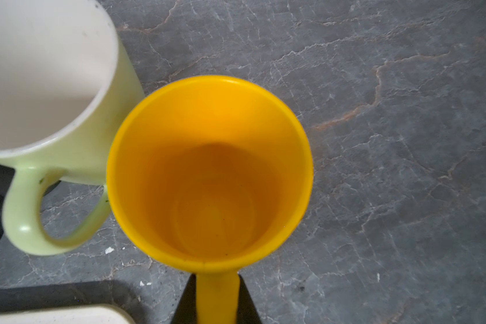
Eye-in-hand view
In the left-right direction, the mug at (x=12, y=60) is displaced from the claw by 10.5 cm left.
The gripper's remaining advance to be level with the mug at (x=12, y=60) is 5.5 cm.
